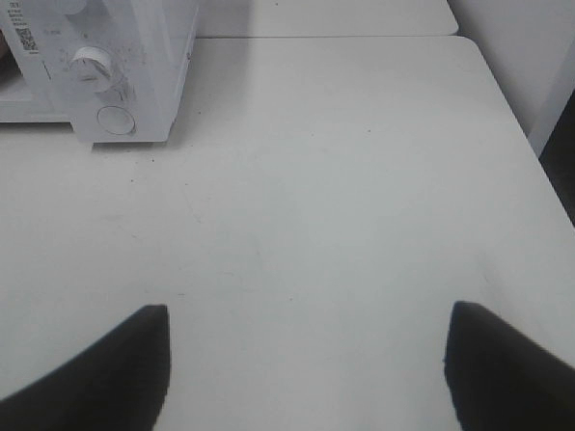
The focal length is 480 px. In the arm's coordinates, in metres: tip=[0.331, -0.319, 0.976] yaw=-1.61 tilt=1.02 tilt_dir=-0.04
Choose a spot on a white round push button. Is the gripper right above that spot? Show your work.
White round push button: at (117, 120)
Spot straight below the gripper: below the picture
Offset right in the picture ≈ -0.185 m
Offset up in the picture ≈ 0.327 m
Picture right, in the arm's axes = (cos(yaw), sin(yaw)) = (cos(-1.61), sin(-1.61)) = (-0.039, -0.999)
Picture up, in the arm's axes = (-sin(yaw), cos(yaw)) = (0.999, -0.039)
Move = offset right * picture right + offset up * picture up = -0.185 * (-0.039, -0.999) + 0.327 * (0.999, -0.039) = (0.334, 0.172) m
Goal = tip + move = (0.331, -0.319) + (0.334, 0.172) = (0.665, -0.147) m
Length of the move = sqrt(0.334^2 + 0.172^2) = 0.376 m
Lined up (within 0.02 m)? 0.376 >= 0.02, so no
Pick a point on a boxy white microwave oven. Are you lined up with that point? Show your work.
Boxy white microwave oven: at (99, 67)
Spot straight below the gripper: below the picture
Offset right in the picture ≈ -0.177 m
Offset up in the picture ≈ 0.315 m
Picture right, in the arm's axes = (cos(yaw), sin(yaw)) = (cos(-1.61), sin(-1.61)) = (-0.039, -0.999)
Picture up, in the arm's axes = (-sin(yaw), cos(yaw)) = (0.999, -0.039)
Move = offset right * picture right + offset up * picture up = -0.177 * (-0.039, -0.999) + 0.315 * (0.999, -0.039) = (0.322, 0.165) m
Goal = tip + move = (0.331, -0.319) + (0.322, 0.165) = (0.653, -0.154) m
Length of the move = sqrt(0.322^2 + 0.165^2) = 0.362 m
Lined up (within 0.02 m)? 0.362 >= 0.02, so no
